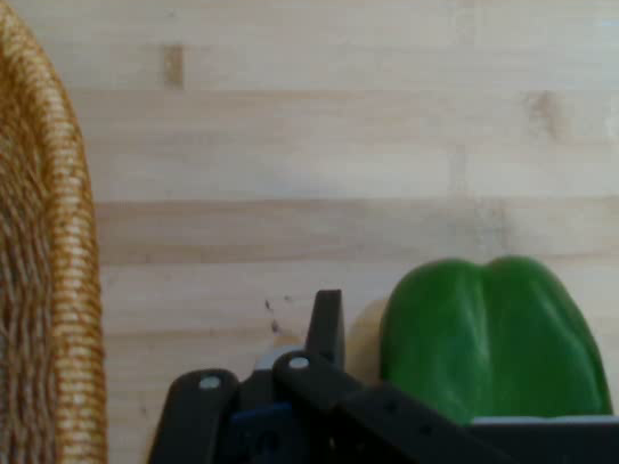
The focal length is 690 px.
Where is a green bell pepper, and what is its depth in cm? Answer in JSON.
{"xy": [490, 344], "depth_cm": 19.1}
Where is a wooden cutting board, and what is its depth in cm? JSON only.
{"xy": [399, 122], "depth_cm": 28.8}
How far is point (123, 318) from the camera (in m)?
0.24
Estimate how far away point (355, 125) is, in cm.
28.5
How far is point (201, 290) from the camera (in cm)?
25.1
